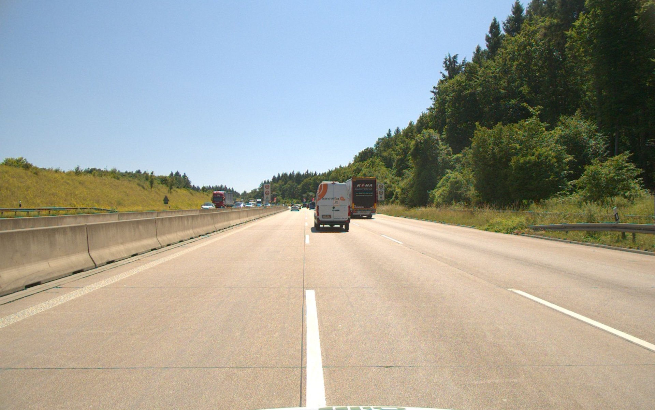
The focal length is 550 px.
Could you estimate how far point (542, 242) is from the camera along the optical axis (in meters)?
22.2

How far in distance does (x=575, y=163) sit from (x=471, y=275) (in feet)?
133

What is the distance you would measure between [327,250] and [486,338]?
1208 centimetres

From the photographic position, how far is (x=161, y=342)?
19.8 ft

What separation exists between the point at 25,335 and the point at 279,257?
9.39m

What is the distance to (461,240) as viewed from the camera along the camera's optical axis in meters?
23.0

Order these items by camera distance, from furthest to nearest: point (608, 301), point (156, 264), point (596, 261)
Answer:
1. point (596, 261)
2. point (156, 264)
3. point (608, 301)

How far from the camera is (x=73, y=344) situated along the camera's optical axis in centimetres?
589

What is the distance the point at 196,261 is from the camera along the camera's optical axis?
47.6ft

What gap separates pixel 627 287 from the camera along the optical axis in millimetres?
10099

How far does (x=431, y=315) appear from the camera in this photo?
24.7 feet

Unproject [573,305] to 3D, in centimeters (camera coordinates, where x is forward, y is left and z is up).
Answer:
(838, -367, -150)

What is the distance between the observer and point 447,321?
715cm

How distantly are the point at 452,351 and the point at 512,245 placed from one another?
15.5 m

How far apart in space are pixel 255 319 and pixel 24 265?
5.45 m

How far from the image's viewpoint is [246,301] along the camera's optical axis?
341 inches

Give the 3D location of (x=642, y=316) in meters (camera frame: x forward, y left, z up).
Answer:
(7.53, -4.24, -1.49)

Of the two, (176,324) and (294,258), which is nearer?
(176,324)

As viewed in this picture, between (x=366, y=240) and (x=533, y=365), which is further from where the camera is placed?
(x=366, y=240)

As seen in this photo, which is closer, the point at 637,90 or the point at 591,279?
the point at 591,279

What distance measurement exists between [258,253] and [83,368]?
11651 millimetres

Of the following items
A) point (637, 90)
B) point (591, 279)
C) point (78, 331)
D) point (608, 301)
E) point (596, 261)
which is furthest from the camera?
point (637, 90)

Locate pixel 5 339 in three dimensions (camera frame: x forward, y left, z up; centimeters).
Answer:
(623, 369, -148)
